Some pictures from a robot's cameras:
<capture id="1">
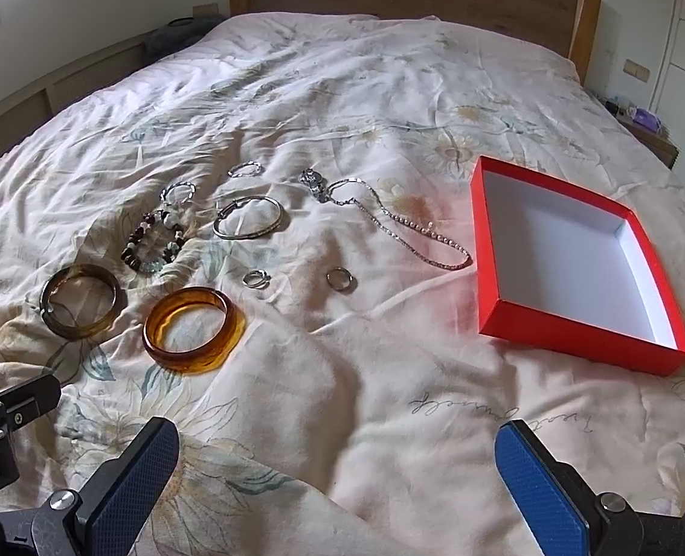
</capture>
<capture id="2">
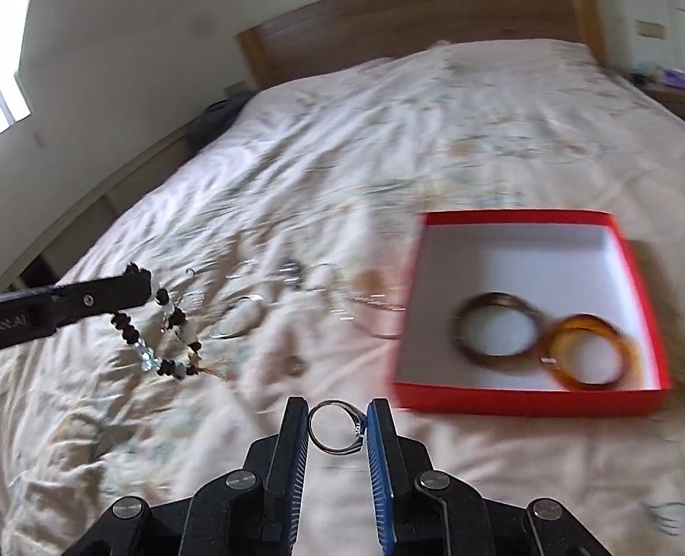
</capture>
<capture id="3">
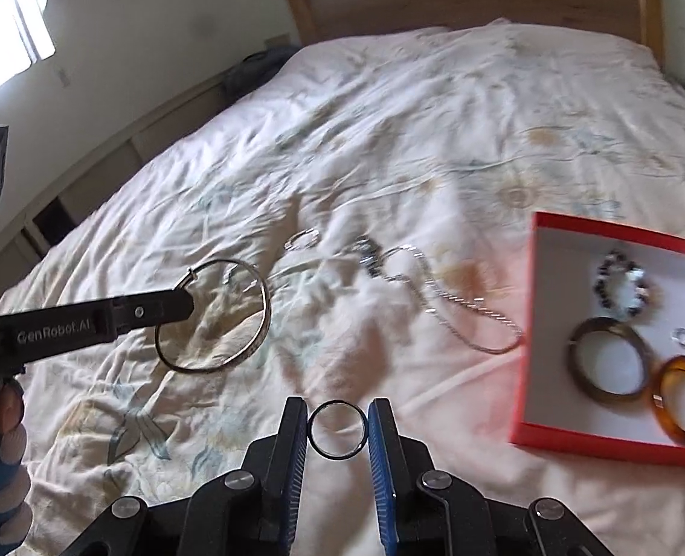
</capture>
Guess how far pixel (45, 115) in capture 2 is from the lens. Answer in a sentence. It's about 116.0 centimeters away.
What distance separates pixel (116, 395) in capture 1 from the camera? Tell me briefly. Around 21.1 centimeters.
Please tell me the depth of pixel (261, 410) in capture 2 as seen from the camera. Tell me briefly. 31.0 centimeters, roughly.
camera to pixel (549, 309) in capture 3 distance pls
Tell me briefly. 27.4 centimeters, roughly.
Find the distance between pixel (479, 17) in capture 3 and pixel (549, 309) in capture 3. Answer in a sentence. It's about 170.3 centimeters.
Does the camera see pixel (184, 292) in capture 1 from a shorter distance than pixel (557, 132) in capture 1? yes
